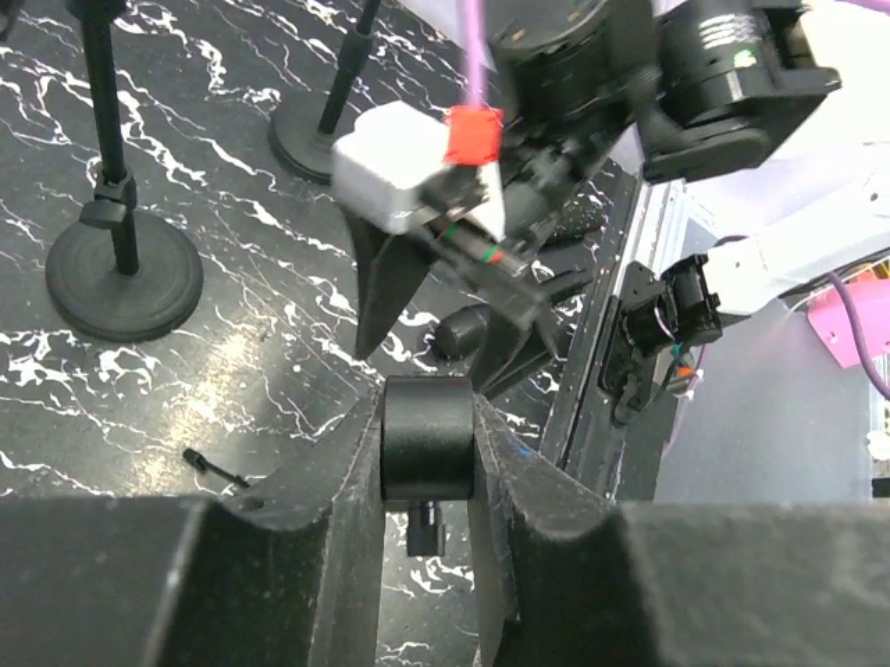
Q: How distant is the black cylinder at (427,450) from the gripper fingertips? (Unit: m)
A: Approx. 0.029 metres.
